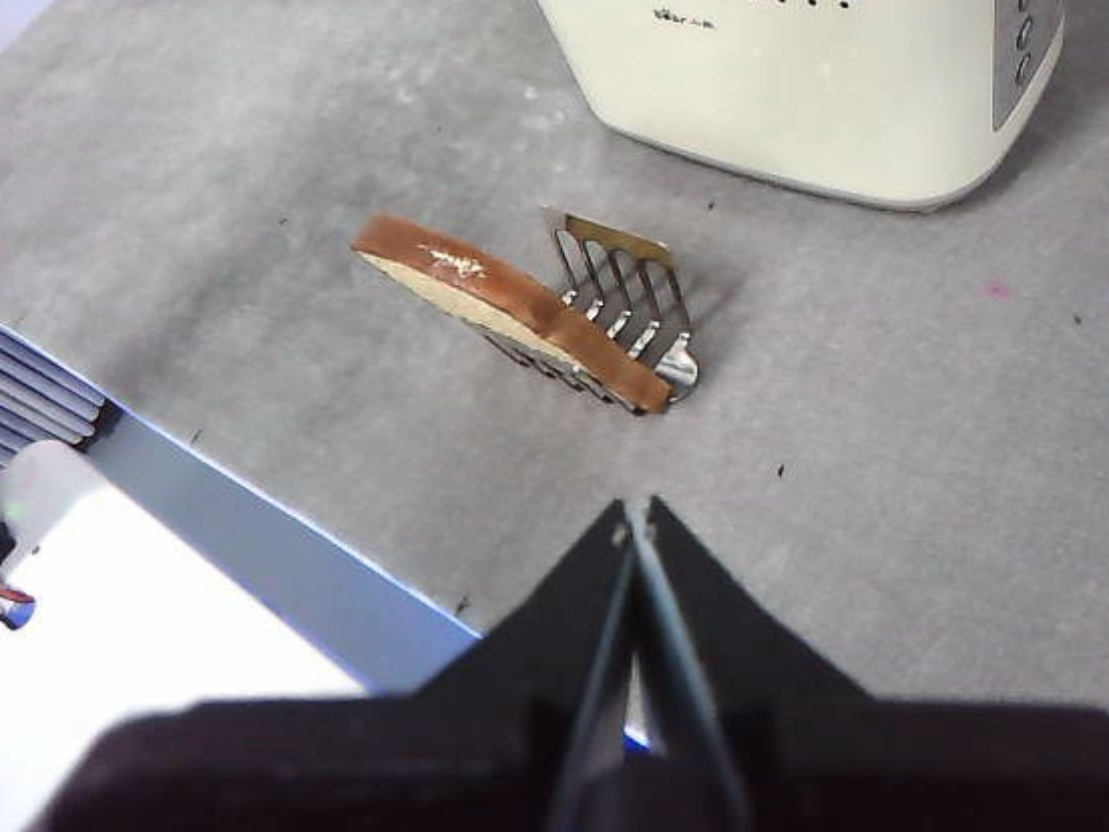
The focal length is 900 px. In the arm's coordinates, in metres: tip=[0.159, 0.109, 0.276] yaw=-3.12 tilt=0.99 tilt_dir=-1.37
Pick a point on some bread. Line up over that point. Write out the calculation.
Bread: at (505, 308)
Where the gripper would land: (822, 824)
Error right in the image: about -0.086 m
Error up in the image: about 0.153 m
Image right, in the arm's axes = (cos(yaw), sin(yaw)) = (cos(-3.12), sin(-3.12)) = (-1.000, -0.022)
Image up, in the arm's axes = (-sin(yaw), cos(yaw)) = (0.022, -1.000)
Move = error right * image right + error up * image up = -0.086 * (-1.000, -0.022) + 0.153 * (0.022, -1.000) = (0.089, -0.151) m
Target = tip + move = (0.159, 0.109) + (0.089, -0.151) = (0.248, -0.042) m
Distance to move = sqrt(0.089^2 + (-0.151)^2) = 0.175 m
Lined up before moving (within 0.02 m)? 0.175 >= 0.02, so no
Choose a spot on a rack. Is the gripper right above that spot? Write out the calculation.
Rack: at (625, 298)
Where the gripper would land: (822, 824)
Error right in the image: about -0.076 m
Error up in the image: about 0.249 m
Image right, in the arm's axes = (cos(yaw), sin(yaw)) = (cos(-3.12), sin(-3.12)) = (-1.000, -0.022)
Image up, in the arm's axes = (-sin(yaw), cos(yaw)) = (0.022, -1.000)
Move = error right * image right + error up * image up = -0.076 * (-1.000, -0.022) + 0.249 * (0.022, -1.000) = (0.081, -0.247) m
Target = tip + move = (0.159, 0.109) + (0.081, -0.247) = (0.240, -0.138) m
Distance to move = sqrt(0.081^2 + (-0.247)^2) = 0.260 m
Lined up (within 0.02 m)? 0.260 >= 0.02, so no
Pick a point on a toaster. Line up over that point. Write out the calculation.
Toaster: at (782, 9)
Where the gripper would land: (822, 824)
Error right in the image: about 0.027 m (measured in the arm's xy plane; from this camera angle, the point appears left of the landing spot)
Error up in the image: about 0.274 m
Image right, in the arm's axes = (cos(yaw), sin(yaw)) = (cos(-3.12), sin(-3.12)) = (-1.000, -0.022)
Image up, in the arm's axes = (-sin(yaw), cos(yaw)) = (0.022, -1.000)
Move = error right * image right + error up * image up = 0.027 * (-1.000, -0.022) + 0.274 * (0.022, -1.000) = (-0.021, -0.275) m
Target = tip + move = (0.159, 0.109) + (-0.021, -0.275) = (0.138, -0.166) m
Distance to move = sqrt((-0.021)^2 + (-0.275)^2) = 0.276 m
Lined up before moving (within 0.02 m)? 0.276 >= 0.02, so no
